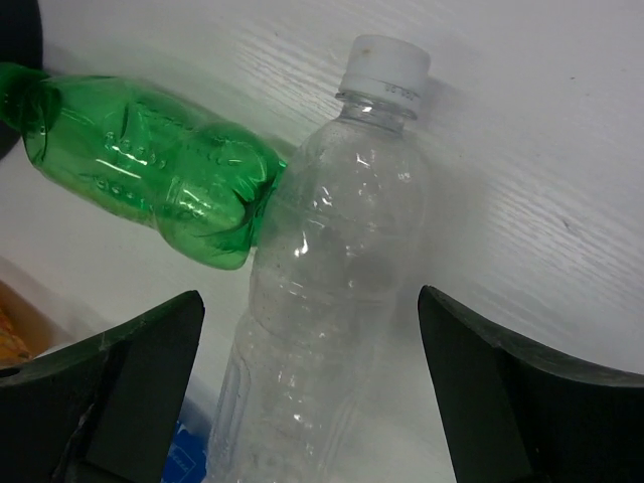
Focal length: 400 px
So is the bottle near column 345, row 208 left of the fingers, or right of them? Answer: right
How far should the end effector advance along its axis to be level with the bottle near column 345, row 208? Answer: 2.9 centimeters
